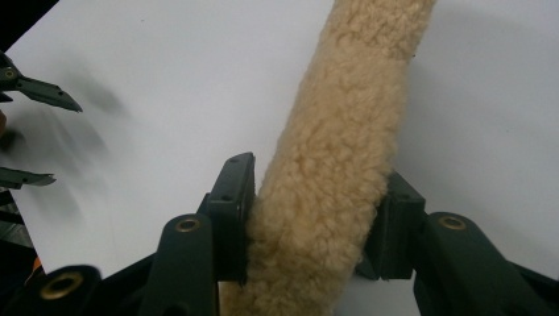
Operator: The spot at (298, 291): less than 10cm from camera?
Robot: Yes
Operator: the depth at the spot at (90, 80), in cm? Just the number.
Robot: 29.8
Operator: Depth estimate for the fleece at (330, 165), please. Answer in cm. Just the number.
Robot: 8.1
